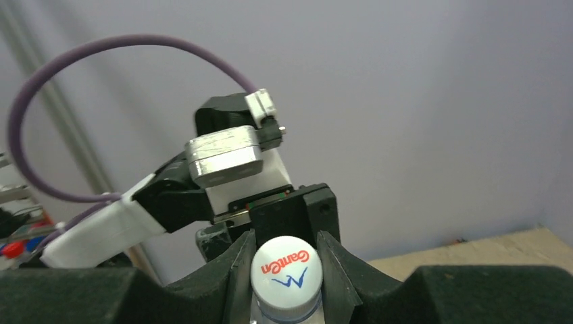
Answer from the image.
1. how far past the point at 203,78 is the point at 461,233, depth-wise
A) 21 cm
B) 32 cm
A
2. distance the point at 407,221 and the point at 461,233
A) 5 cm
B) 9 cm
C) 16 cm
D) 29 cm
C
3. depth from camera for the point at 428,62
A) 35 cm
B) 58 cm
B
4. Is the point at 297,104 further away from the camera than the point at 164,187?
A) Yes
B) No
A
